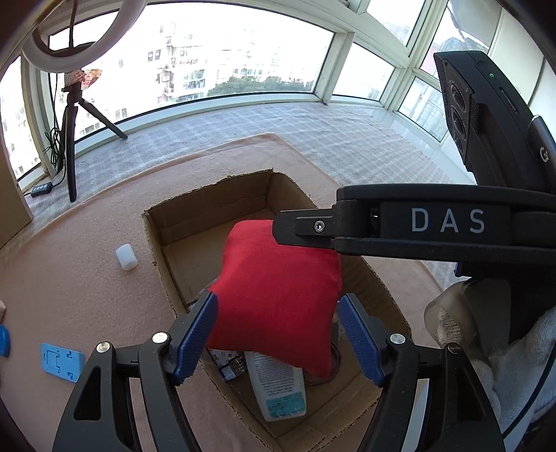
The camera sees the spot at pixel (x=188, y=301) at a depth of 0.194 m.
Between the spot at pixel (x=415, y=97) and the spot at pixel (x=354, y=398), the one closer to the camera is the spot at pixel (x=354, y=398).
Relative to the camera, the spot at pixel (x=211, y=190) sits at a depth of 0.215 m.
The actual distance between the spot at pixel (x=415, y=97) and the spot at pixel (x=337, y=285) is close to 1.465 m.
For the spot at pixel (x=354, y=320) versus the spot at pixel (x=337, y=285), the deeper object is the spot at pixel (x=337, y=285).
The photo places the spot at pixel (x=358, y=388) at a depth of 0.160 m.
